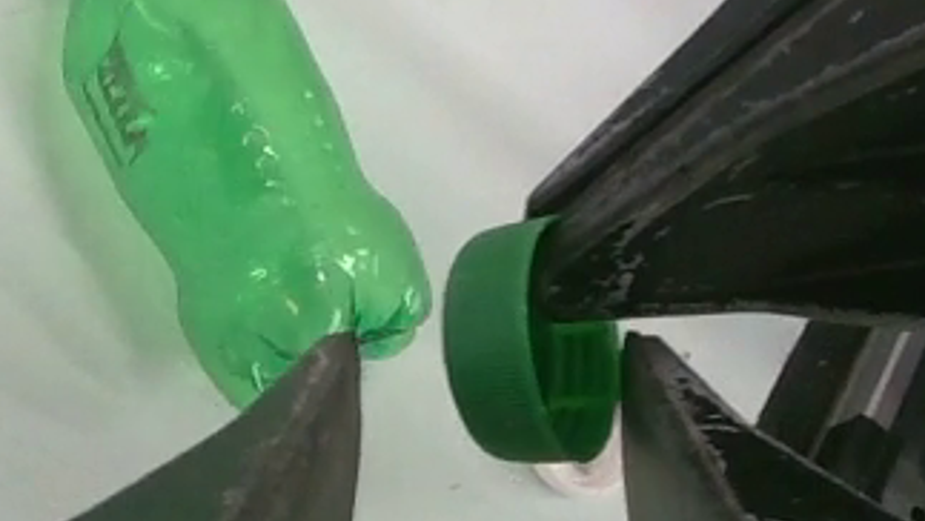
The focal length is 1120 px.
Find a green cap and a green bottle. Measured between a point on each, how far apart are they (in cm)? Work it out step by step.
Green cap: at (534, 382), depth ~ 13.2 cm
Green bottle: at (196, 87), depth ~ 26.5 cm
Gap in the image plane ~ 9.2 cm
Depth gap = 26.5 - 13.2 = 13.3 cm
Total distance = sqrt(gap in the image plane**2 + depth gap**2) = sqrt(9.2**2 + 13.3**2) = 16.2 cm
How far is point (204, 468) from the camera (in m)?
0.10
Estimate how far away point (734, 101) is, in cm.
12.3
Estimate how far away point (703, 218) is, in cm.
13.2
